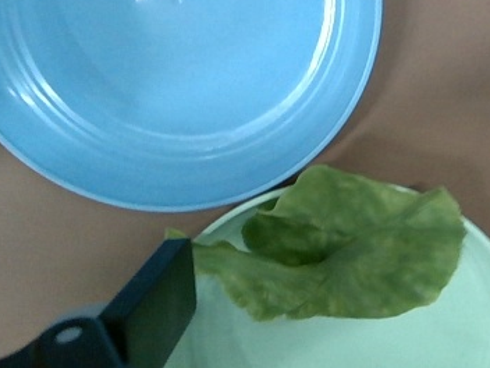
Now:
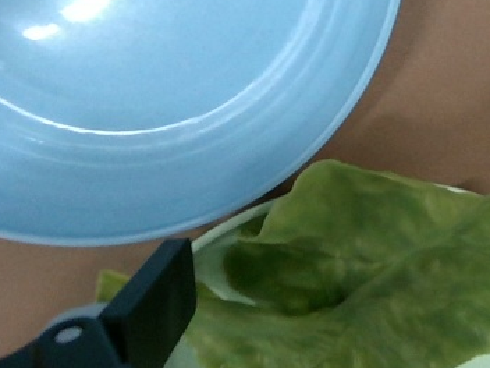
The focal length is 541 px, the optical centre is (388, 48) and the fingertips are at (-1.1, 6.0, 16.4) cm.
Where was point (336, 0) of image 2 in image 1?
[332, 55]
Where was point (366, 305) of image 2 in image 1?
[340, 264]
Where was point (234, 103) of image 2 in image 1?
[258, 122]
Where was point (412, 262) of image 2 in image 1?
[373, 237]
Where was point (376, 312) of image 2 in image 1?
[346, 270]
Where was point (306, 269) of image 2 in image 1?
[301, 237]
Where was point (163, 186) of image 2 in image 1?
[206, 175]
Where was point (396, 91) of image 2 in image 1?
[370, 118]
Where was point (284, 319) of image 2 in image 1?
[284, 268]
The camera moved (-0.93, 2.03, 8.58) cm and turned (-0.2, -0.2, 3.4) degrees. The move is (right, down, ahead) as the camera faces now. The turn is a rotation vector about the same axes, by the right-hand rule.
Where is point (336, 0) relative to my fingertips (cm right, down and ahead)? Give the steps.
Same point in image 1: (332, 55)
Lens distortion: small
With the camera's turn undone = (332, 55) rotated by (0.2, 0.2, -3.4) degrees = (334, 56)
Disparity in y = 56 - 0 = 56 px
Pixels from centre = 56 - 48 = 8 px
Depth = (focal length * move down - pixels from centre * move ahead) / disparity = (541 * 2.03 - 8 * 8.58) / 56 = (1098.23 - 68.64) / 56 = 1029.59 / 56 = 18.4 cm
Right of the camera = (x - centre x) * depth / focal length = (336 - 388) * 18.4 / 541 = -1.8 cm
Down from the camera = (y - centre y) * depth / focal length = (0 - 48) * 18.4 / 541 = -1.6 cm
From the fingertips = (right, down, depth) - fingertips = (-1.8, -1.6, 18.4) - (-1.1, 6.0, 16.4) = (-0.7, -7.6, 2.0) cm
Between the fingers? no
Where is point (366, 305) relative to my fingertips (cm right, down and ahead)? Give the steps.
Same point in image 1: (340, 264)
Lens distortion: small
With the camera's turn undone = (340, 264) rotated by (0.2, 0.2, -3.4) degrees = (355, 264)
Disparity in y = 264 - 305 = -41 px
Pixels from centre = 264 - 48 = 216 px
Depth = (focal length * move down - pixels from centre * move ahead) / disparity = (541 * 2.03 - 216 * 8.58) / (-41) = (1098.23 - 1853.28) / (-41) = -755.05 / (-41) = 18.4 cm
Right of the camera = (x - centre x) * depth / focal length = (366 - 388) * 18.4 / 541 = -0.7 cm
Down from the camera = (y - centre y) * depth / focal length = (305 - 48) * 18.4 / 541 = 8.7 cm
From the fingertips = (right, down, depth) - fingertips = (-0.7, 8.7, 18.4) - (-1.1, 6.0, 16.4) = (0.4, 2.7, 2.0) cm
Between the fingers? no
